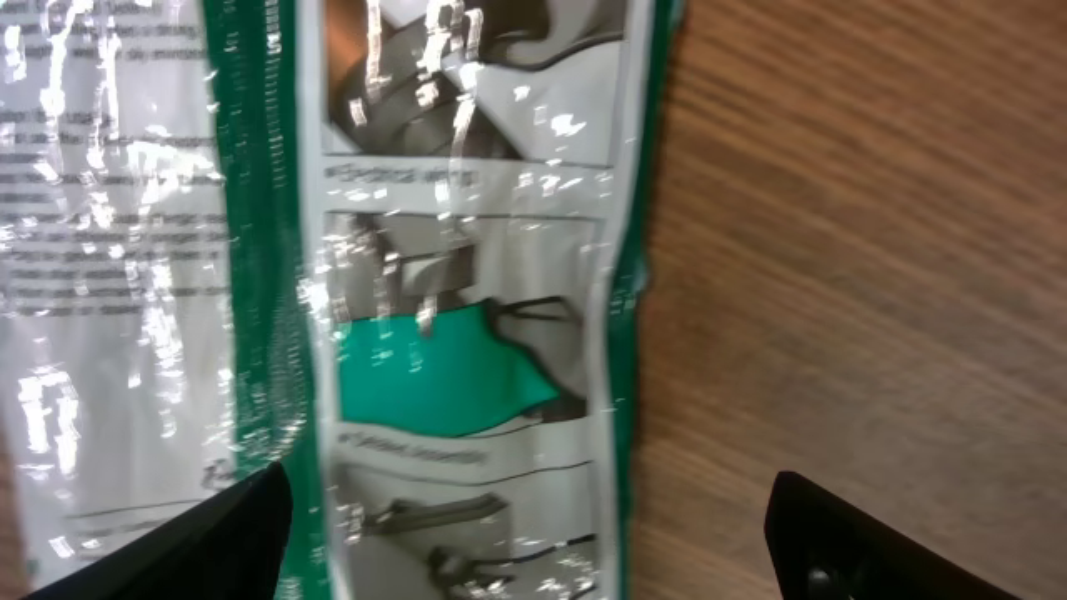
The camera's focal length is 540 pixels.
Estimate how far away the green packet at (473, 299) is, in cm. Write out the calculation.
Real size: about 8.3 cm
Edges: (232, 299), (636, 299)
Apparent size = 636 - 232 = 404 px
Distance from the camera = focal length * real size / apparent size = 540 * 8.3 / 404 = 11.1 cm
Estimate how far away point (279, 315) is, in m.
0.109
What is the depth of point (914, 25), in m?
0.097
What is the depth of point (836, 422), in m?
0.115
